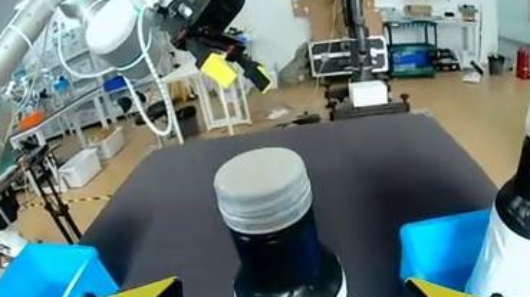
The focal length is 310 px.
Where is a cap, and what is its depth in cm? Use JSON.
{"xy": [263, 194], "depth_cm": 11.4}
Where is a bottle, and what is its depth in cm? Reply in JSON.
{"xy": [289, 283], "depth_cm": 13.5}
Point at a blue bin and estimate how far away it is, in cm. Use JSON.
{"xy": [443, 258], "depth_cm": 27.5}
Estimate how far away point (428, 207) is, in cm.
38.5
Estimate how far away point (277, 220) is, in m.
0.12
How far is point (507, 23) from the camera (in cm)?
333.1
